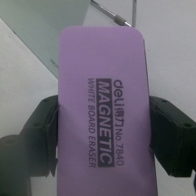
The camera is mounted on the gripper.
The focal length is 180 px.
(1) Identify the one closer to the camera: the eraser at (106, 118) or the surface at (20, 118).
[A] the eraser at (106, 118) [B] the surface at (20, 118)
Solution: A
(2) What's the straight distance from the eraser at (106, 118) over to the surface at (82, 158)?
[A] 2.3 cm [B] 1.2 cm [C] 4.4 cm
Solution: A
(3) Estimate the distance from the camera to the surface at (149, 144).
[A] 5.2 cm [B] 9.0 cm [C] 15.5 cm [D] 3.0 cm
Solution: B
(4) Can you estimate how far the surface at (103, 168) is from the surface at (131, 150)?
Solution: 1.6 cm
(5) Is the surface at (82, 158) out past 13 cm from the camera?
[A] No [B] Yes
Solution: A
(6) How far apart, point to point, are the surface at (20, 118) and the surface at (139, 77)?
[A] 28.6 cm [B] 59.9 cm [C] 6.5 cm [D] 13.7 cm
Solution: D
